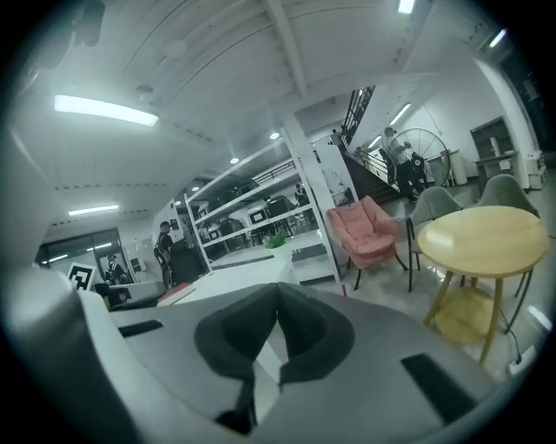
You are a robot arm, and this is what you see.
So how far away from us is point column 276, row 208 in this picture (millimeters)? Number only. 1630
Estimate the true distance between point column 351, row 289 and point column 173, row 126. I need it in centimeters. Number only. 317.2
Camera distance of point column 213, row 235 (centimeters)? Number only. 210.0
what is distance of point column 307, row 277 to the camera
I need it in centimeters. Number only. 152.7
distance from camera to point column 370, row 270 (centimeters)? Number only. 135.9
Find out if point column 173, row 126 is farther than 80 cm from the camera yes
